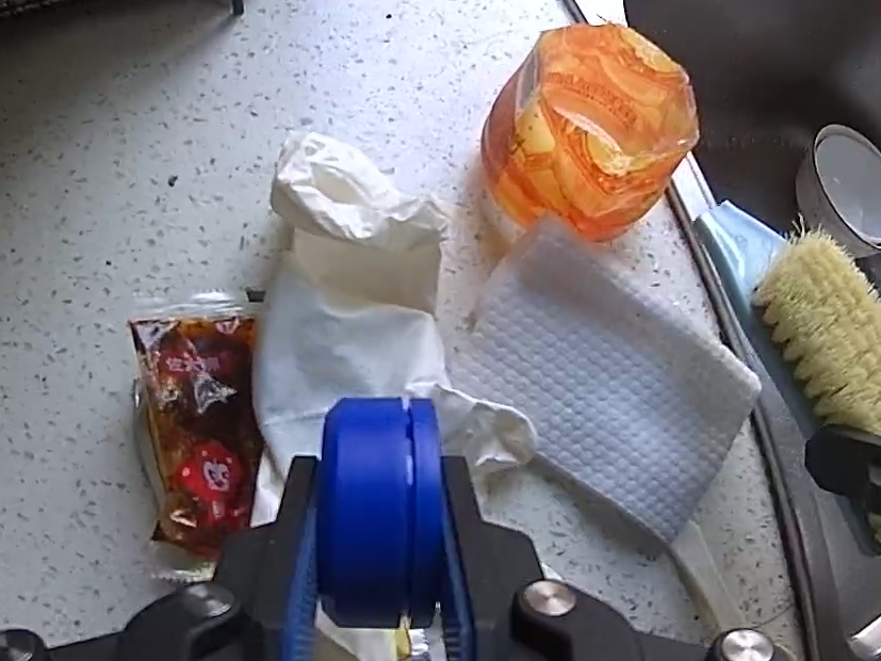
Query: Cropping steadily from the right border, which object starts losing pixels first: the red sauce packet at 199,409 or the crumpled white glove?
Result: the crumpled white glove
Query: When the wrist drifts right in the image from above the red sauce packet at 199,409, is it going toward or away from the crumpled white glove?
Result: toward
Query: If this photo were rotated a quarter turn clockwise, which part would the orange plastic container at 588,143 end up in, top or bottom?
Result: bottom
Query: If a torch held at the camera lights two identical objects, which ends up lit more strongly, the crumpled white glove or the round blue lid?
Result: the round blue lid
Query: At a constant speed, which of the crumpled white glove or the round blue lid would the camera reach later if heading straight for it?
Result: the crumpled white glove
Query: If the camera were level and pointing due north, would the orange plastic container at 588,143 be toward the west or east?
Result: east
